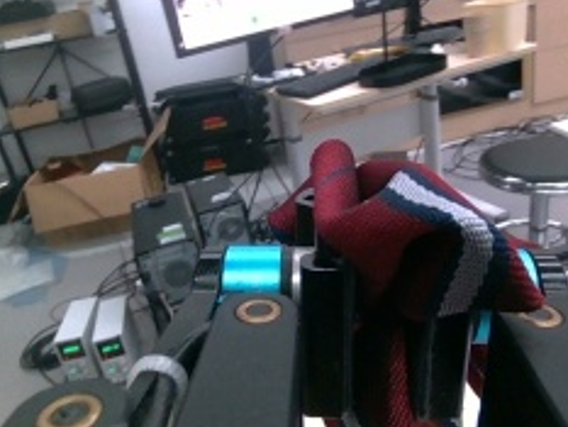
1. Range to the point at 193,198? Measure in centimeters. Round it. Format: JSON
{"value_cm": 171}
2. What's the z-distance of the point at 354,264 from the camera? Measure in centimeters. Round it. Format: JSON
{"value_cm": 8}
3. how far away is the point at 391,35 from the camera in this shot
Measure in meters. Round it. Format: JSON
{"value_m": 2.09}
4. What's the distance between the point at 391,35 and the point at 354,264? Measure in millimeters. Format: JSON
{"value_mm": 2175}
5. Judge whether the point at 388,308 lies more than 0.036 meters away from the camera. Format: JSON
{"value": true}
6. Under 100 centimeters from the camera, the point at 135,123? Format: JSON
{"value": false}
